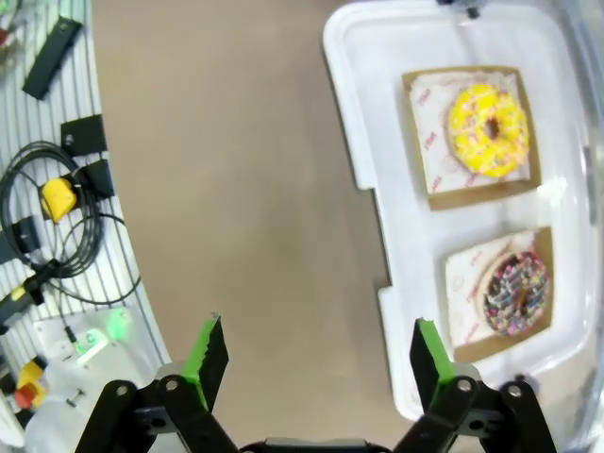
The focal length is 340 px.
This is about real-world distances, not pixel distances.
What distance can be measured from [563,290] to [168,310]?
48.2 centimetres

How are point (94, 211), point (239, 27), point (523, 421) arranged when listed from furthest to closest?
point (94, 211)
point (239, 27)
point (523, 421)

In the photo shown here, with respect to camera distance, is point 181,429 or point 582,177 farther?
point 582,177

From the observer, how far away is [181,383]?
0.096 m

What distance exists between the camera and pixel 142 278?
13.29 inches

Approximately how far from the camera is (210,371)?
0.381 ft

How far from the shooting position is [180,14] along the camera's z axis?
0.295 m

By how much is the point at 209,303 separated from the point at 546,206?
0.398 m

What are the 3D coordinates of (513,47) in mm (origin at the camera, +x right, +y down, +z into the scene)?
(242, -214, 299)

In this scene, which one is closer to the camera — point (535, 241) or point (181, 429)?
point (181, 429)

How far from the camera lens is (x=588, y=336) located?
34.5 centimetres

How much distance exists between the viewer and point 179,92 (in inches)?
12.19

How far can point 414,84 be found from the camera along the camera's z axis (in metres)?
0.299

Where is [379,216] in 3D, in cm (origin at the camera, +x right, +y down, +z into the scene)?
(7.3, -1.6, 31.8)

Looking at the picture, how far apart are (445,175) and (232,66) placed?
0.239 m

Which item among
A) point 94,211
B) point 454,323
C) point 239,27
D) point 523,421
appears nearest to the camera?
point 523,421

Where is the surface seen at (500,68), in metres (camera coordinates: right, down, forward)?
(0.203, -0.169, 0.281)

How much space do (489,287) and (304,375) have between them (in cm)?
22.2

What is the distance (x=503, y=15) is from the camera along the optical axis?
284 mm

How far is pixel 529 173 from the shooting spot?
1.013 ft

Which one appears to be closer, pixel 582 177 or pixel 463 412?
pixel 463 412

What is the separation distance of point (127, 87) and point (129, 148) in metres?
0.067

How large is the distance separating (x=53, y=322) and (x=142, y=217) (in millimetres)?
359
